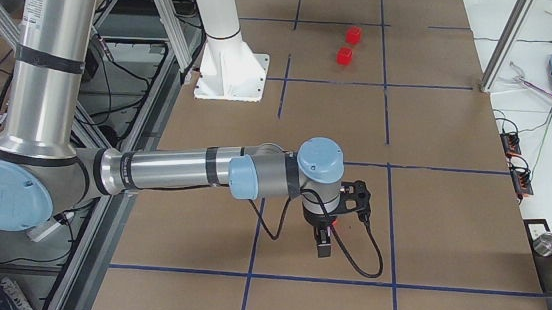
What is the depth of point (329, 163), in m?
0.595
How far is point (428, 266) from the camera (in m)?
1.040
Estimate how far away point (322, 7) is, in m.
1.789
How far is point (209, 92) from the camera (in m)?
1.418
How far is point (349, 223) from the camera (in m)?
1.117
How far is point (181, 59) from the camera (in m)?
1.398
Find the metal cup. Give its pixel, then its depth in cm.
(544, 245), 108.4 cm
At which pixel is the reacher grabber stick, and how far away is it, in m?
(522, 78), 1.648 m
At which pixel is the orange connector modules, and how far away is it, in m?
(520, 176), 1.293 m
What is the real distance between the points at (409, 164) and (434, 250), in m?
0.308
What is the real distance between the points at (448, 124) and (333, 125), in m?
0.421
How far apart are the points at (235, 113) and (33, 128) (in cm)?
83.9
